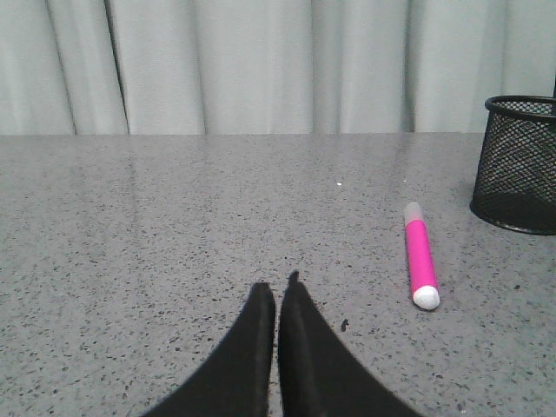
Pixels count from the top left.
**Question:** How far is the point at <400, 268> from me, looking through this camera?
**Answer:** 29.9 centimeters

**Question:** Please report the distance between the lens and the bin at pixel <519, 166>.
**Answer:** 33.8 centimeters

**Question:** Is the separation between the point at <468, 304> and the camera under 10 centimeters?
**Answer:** nope

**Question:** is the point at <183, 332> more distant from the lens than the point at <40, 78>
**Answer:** nope

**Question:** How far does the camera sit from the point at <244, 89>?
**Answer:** 61.4 centimeters

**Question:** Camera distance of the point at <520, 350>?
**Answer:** 22.7 centimeters

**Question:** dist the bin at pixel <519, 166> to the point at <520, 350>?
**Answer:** 16.3 centimeters

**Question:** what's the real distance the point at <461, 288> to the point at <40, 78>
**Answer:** 56.2 centimeters

